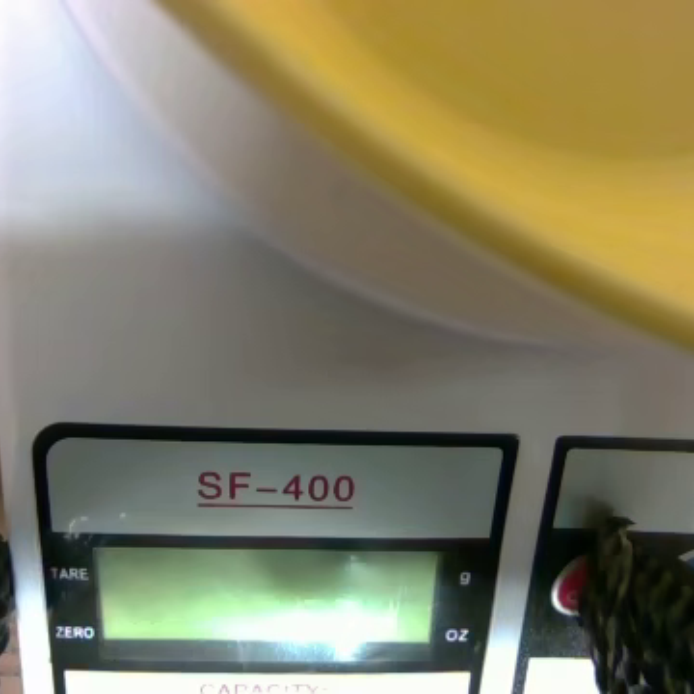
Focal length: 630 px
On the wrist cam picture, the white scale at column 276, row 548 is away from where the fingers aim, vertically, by 0.5 cm up.
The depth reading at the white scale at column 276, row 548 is 9.2 cm.
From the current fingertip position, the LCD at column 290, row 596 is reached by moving 0.2 cm to the left, 0.3 cm down and 0.2 cm back.
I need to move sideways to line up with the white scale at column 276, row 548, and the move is 0.4 cm to the left.
